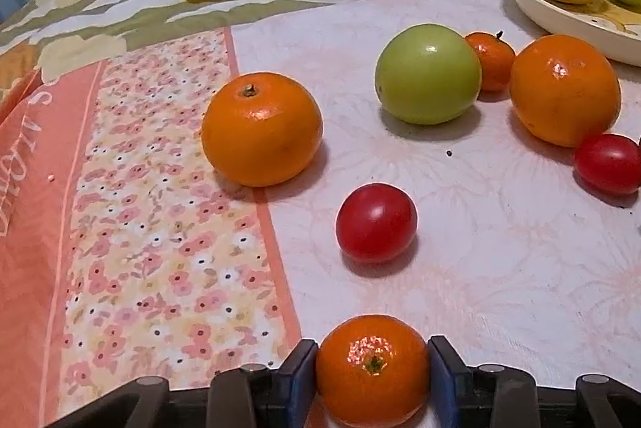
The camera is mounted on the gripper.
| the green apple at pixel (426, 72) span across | 0.054 m |
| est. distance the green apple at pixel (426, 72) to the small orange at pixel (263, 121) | 0.082 m |
